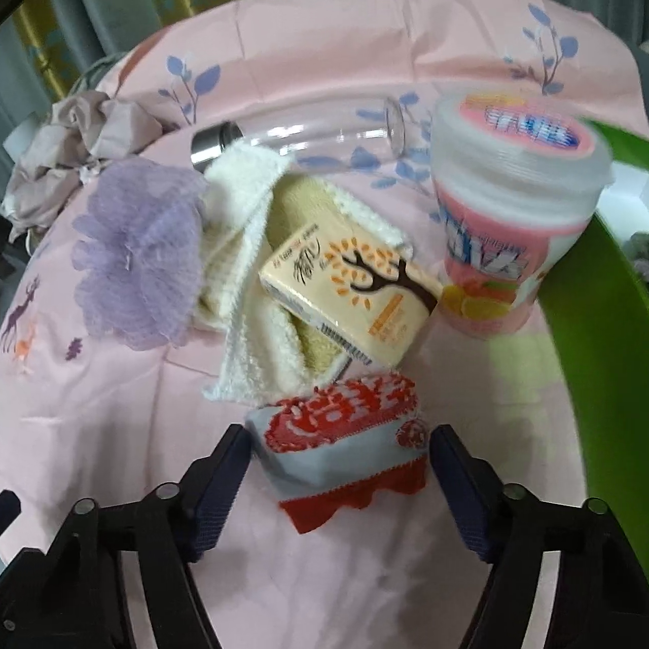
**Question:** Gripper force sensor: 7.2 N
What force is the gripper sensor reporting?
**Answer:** 7.2 N

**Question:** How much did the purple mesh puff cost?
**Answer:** Can't tell from a photo.

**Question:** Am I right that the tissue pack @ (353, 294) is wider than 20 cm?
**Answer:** No.

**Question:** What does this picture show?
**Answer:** Black gripper fingers reach toward a small red-and-white packet on a pink cloth, with several household items lying just beyond it.

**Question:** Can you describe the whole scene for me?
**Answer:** A pink cloth printed with blue leafy sprigs holds a purple mesh puff, a folded pale towel, a tan packet with a tree design, a clear bottle on its side and a pink-and-white plastic container. A red-and-white packet sits between two black gripper fingers in the foreground. Something bright green runs along the right edge, and a crumpled greyish fabric lies at the upper left.

